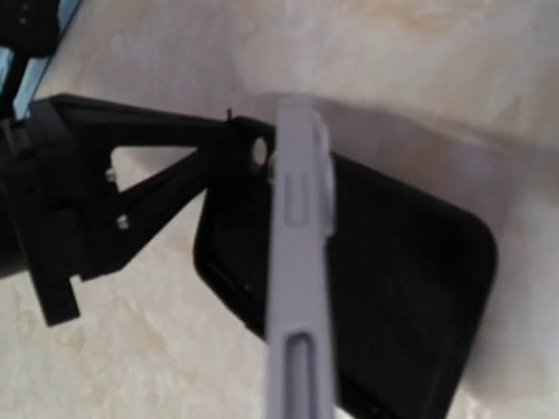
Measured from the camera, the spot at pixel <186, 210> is 13 inches away.
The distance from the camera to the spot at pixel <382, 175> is 8 inches.
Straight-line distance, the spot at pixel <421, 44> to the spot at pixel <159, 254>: 7 inches.
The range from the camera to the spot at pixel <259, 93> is 12 inches.
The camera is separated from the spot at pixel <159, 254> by 13 inches.
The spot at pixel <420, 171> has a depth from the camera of 9 inches.
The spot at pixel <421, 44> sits 10 inches from the camera.
